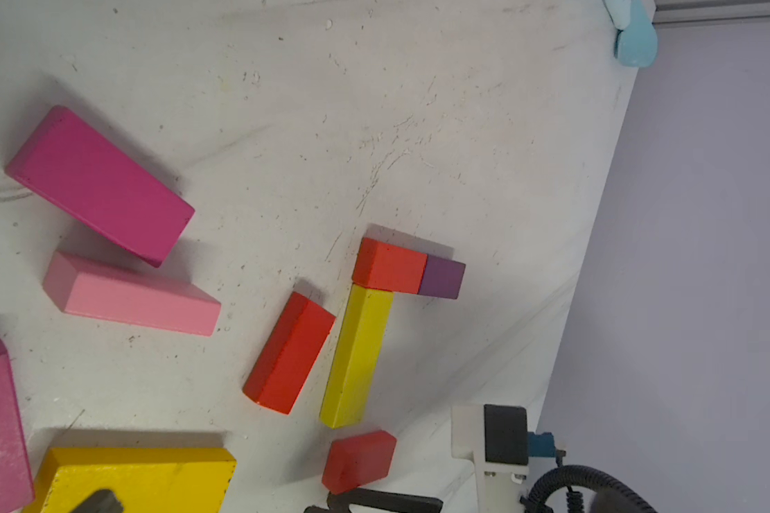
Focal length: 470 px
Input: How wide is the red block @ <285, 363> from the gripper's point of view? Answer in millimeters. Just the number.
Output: 31
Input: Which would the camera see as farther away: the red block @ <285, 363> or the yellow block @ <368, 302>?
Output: yellow block
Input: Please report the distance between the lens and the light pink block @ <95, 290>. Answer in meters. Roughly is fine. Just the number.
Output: 0.17
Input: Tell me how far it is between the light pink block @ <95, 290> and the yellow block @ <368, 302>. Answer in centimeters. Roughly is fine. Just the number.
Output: 17
